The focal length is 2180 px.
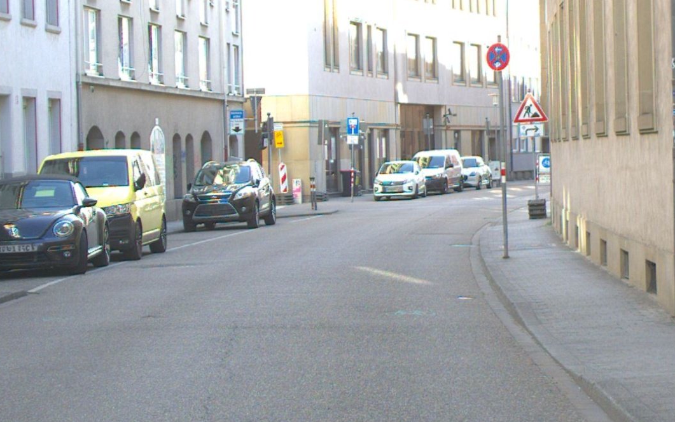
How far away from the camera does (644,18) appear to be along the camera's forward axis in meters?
23.8

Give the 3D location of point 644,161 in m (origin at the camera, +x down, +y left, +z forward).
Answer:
(-0.55, -3.45, 24.51)

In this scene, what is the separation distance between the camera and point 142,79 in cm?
5299

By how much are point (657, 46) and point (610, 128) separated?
6.83m

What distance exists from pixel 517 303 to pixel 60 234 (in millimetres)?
9777

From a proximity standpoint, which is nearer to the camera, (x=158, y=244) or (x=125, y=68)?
(x=158, y=244)

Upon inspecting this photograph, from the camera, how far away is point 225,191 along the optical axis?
52905mm

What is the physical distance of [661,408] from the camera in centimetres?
1272

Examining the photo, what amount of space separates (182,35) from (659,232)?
3633 centimetres

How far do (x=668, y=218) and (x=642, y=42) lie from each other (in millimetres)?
4010

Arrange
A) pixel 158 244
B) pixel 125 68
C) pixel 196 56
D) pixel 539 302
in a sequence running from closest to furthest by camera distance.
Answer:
pixel 539 302
pixel 158 244
pixel 125 68
pixel 196 56

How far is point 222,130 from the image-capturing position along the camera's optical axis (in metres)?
64.9

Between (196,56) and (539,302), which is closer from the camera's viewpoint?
(539,302)

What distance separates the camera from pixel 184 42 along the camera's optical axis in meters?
58.5

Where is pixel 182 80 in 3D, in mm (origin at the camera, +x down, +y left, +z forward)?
(-3427, 4091, 57712)

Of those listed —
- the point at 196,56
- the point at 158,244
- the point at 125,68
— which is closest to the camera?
the point at 158,244

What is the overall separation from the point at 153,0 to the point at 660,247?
33.6 metres

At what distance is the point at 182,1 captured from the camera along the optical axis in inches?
2304

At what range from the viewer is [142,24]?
54339 millimetres

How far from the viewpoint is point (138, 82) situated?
53.0 metres

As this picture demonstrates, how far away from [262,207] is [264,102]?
1331 centimetres

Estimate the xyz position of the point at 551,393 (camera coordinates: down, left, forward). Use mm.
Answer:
(1199, -1421, 14472)
